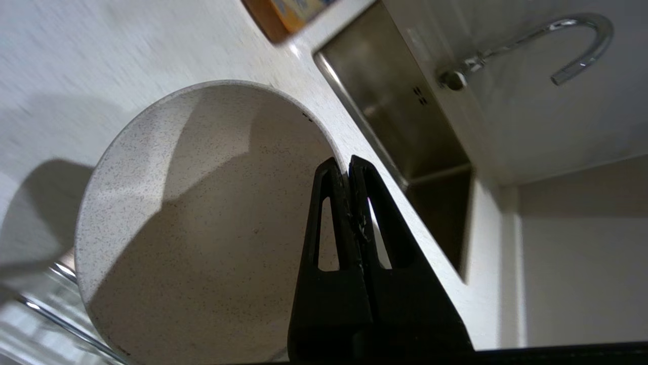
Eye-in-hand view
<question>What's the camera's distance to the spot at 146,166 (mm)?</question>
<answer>It's about 166 mm away.</answer>
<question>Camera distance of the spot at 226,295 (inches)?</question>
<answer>Depth: 6.8 in.</answer>
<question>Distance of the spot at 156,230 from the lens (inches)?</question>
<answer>6.8 in.</answer>
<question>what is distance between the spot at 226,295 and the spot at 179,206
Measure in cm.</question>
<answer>Estimated: 5.5 cm.</answer>
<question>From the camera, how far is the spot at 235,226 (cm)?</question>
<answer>Looks like 18.1 cm.</answer>
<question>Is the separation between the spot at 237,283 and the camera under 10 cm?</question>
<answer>no</answer>
